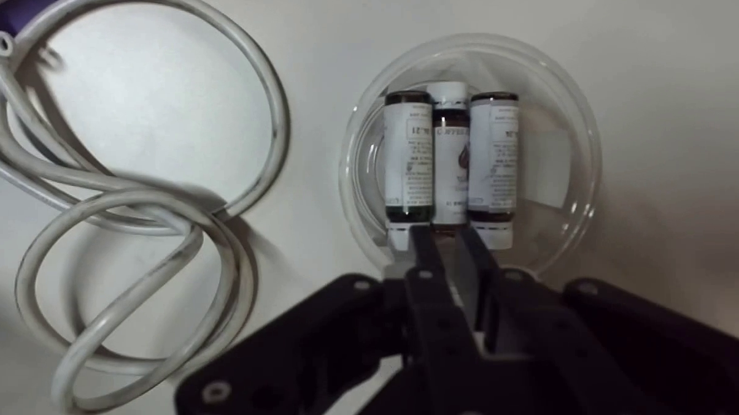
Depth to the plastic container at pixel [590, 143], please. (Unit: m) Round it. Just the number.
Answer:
0.28
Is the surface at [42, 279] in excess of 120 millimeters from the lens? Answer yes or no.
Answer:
Yes
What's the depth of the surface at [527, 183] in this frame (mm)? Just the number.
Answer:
279
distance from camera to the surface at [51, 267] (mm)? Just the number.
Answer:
256
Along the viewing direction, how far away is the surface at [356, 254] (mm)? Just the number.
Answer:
272
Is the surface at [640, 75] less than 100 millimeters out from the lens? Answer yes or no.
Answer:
No
